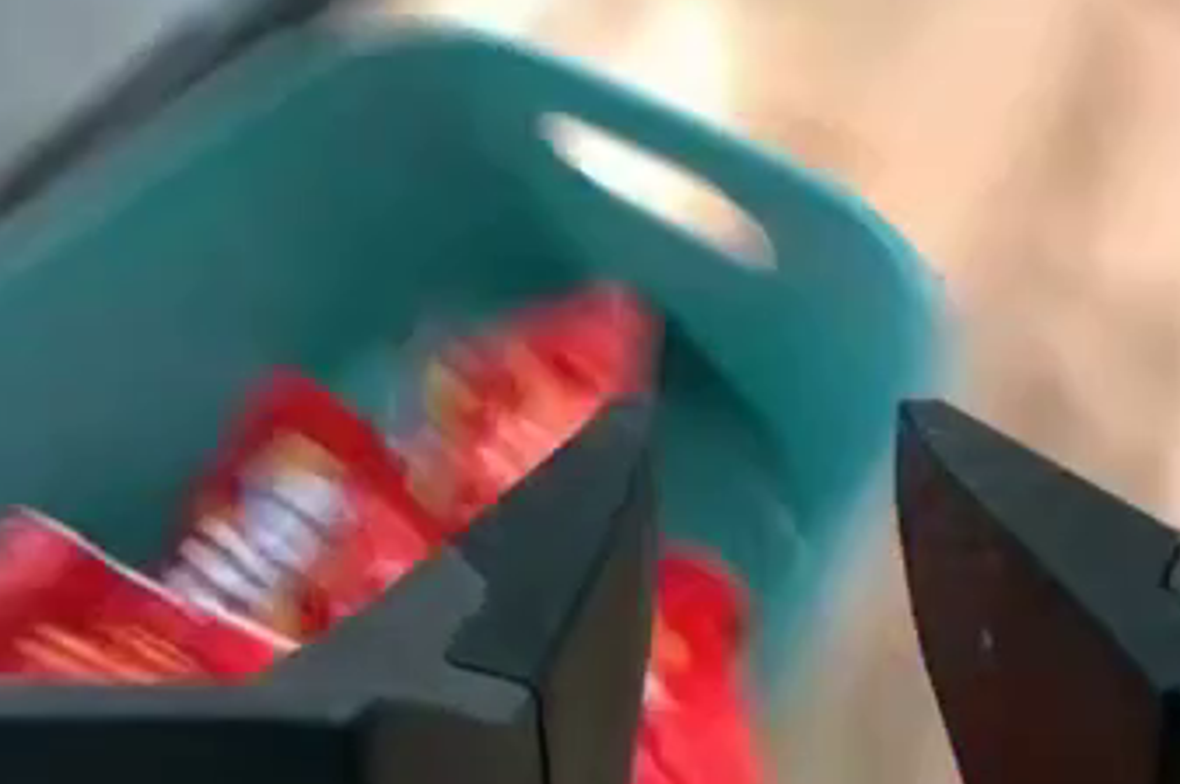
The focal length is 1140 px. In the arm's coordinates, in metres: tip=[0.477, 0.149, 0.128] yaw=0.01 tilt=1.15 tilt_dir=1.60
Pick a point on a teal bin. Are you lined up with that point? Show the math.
Teal bin: at (341, 204)
Spot straight below the gripper: (768, 753)
Offset right in the picture ~ -0.085 m
Offset up in the picture ~ 0.113 m
Picture right, in the arm's axes = (cos(yaw), sin(yaw)) = (cos(0.01), sin(0.01)) = (1.000, 0.010)
Picture up, in the arm's axes = (-sin(yaw), cos(yaw)) = (-0.010, 1.000)
Move = offset right * picture right + offset up * picture up = -0.085 * (1.000, 0.010) + 0.113 * (-0.010, 1.000) = (-0.086, 0.112) m
New position = tip + move = (0.477, 0.149) + (-0.086, 0.112) = (0.391, 0.261) m
Length of the move = sqrt((-0.086)**2 + 0.112**2) = 0.141 m
Lined up (within 0.02 m)? 0.141 >= 0.02, so no
